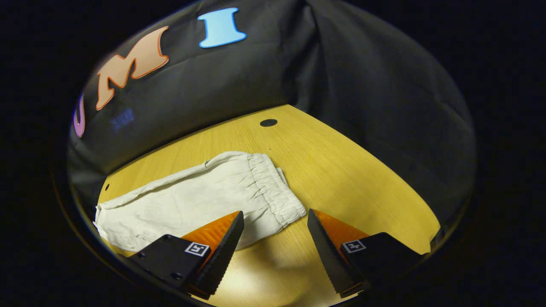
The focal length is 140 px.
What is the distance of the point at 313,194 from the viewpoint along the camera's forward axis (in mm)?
194

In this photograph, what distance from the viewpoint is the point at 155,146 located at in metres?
0.43

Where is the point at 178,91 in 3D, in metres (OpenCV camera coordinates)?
(-0.347, -0.271, 0.360)

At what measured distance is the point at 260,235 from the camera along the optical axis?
0.14m

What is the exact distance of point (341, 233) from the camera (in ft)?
0.29

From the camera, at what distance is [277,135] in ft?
1.14

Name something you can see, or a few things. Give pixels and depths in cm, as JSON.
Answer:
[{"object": "white trousers", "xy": [192, 200], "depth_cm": 19.5}, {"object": "waist", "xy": [274, 187], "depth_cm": 19.5}, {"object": "booth wall", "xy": [256, 85], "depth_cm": 47.7}]

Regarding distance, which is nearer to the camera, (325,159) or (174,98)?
(325,159)

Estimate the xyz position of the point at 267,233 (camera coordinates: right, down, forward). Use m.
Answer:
(-0.007, 0.107, 0.147)

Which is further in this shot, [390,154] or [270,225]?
[390,154]

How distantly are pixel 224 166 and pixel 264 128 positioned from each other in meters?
0.20

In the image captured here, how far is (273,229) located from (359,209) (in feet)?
0.41

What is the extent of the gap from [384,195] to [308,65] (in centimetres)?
67.3

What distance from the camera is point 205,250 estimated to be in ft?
0.20

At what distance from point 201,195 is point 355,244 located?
0.23m

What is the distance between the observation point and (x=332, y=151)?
26.7 cm

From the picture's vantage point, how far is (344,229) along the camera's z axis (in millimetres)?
93
